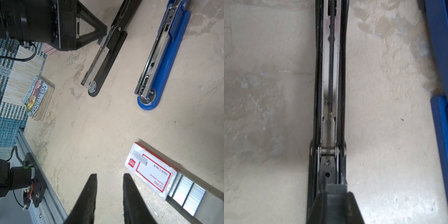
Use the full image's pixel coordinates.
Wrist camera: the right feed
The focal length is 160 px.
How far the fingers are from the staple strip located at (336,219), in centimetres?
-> 0.9 centimetres.
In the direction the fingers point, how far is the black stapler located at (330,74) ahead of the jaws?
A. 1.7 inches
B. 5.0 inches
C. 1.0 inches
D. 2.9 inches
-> D
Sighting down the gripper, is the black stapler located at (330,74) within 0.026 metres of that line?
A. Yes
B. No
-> B
